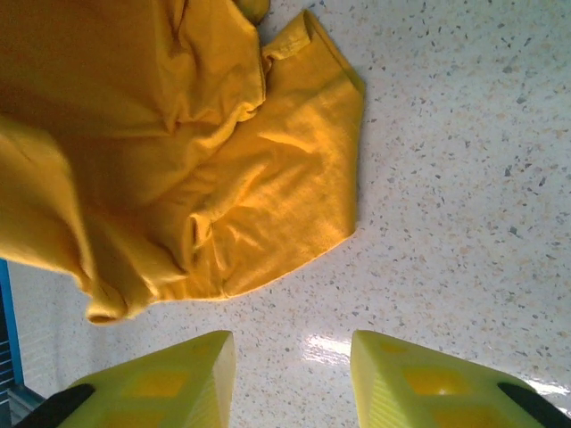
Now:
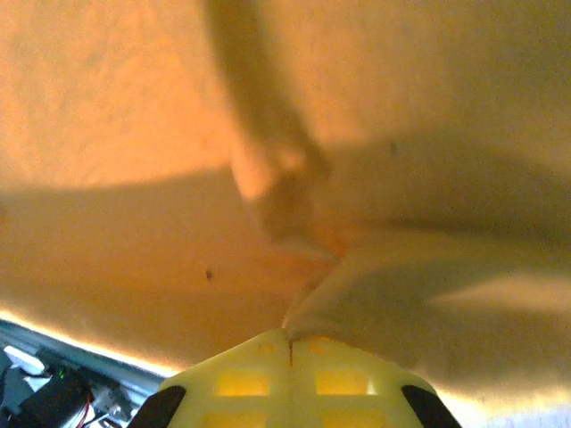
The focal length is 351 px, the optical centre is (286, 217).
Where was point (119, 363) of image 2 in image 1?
out of view
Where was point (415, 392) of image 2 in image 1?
on the gripper
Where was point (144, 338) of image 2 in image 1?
out of view
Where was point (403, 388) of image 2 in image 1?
on the gripper
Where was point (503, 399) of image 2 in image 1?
out of view
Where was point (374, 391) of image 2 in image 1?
on the gripper
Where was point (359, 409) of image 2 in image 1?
on the gripper
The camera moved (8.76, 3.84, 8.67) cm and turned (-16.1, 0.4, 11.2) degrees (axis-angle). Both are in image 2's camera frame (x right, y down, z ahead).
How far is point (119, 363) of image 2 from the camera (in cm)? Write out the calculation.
Match in image 1: out of view, so can't triangulate
Estimated depth ~ 38.2 cm
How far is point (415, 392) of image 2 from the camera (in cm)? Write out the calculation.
Match in image 1: it moves with the camera, so can't triangulate
Estimated depth ~ 6.0 cm
